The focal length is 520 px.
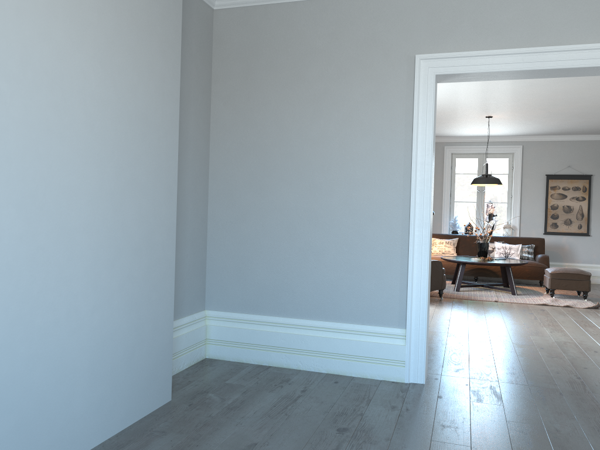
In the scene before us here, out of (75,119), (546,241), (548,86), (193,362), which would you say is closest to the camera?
(75,119)

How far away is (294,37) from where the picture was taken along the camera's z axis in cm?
377

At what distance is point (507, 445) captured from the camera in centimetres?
257

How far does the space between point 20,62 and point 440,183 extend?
9.33m

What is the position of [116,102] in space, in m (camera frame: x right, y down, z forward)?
(-0.87, -0.57, 2.48)

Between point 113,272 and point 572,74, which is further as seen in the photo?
point 572,74

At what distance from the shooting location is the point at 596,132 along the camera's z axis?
9305 millimetres

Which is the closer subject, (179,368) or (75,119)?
(75,119)

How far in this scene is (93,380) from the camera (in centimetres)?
239

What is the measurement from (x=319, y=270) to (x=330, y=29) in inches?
67.5

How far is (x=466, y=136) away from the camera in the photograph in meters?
10.2

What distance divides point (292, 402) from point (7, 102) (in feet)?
7.09

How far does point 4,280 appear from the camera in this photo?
191cm

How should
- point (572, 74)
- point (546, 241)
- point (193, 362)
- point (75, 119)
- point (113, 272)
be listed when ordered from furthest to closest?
point (546, 241) > point (193, 362) > point (572, 74) > point (113, 272) > point (75, 119)

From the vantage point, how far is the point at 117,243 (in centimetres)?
252

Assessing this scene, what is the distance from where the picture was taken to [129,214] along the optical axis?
103 inches

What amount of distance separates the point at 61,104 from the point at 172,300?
1.31 metres

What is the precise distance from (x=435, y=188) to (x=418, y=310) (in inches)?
289

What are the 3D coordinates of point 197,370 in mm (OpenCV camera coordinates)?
(-720, 1039, 3637)

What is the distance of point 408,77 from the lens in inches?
139

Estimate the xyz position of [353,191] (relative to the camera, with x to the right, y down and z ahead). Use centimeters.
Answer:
(38, -21, 364)

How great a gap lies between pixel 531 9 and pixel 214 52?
7.29 feet
